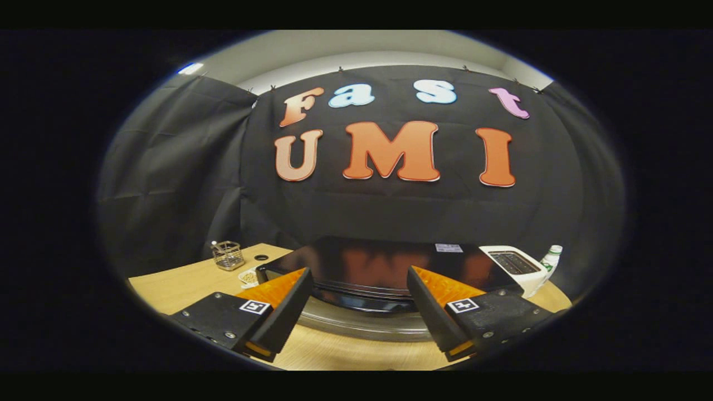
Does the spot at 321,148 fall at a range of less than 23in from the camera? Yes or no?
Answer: No
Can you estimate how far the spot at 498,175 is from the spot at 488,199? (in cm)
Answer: 11.5cm
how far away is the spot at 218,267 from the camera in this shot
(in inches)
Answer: 19.8in
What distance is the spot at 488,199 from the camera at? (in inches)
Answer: 21.5in
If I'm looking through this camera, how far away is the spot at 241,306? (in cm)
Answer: 6.2cm
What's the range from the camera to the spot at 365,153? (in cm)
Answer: 67.1cm
